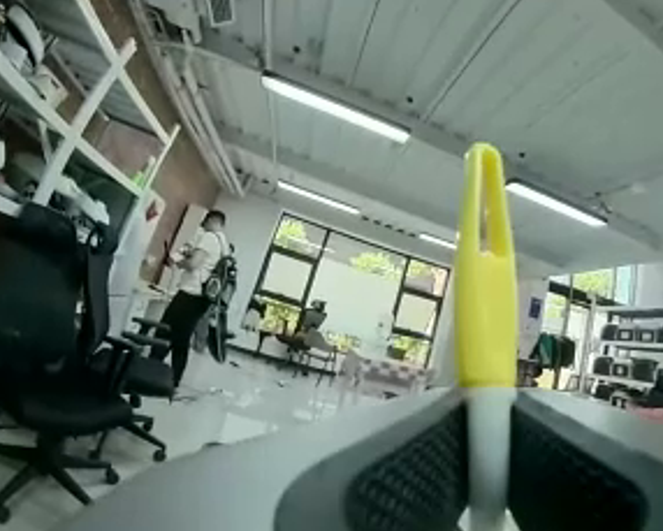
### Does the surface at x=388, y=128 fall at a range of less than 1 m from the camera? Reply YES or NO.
NO

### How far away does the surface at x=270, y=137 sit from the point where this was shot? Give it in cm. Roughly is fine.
456 cm

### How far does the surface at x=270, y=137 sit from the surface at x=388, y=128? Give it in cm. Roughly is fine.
241 cm

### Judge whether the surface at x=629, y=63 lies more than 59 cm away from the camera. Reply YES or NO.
YES

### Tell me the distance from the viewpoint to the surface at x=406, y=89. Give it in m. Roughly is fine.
2.59 m

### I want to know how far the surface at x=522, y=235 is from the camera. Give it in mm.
4539 mm

